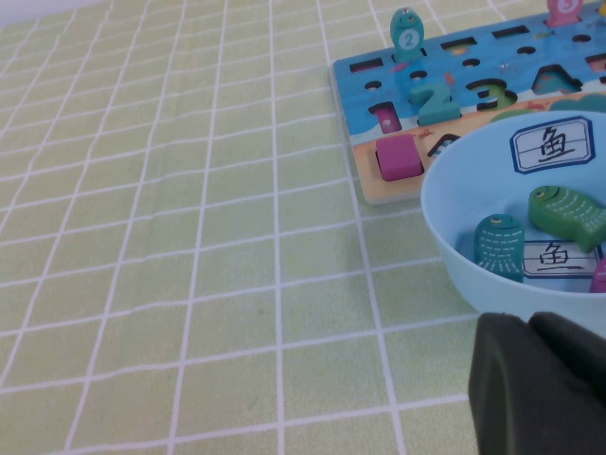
Find the light blue bowl. Give the pixel, then the depth in centimeters.

[454, 237], 32.0 centimeters

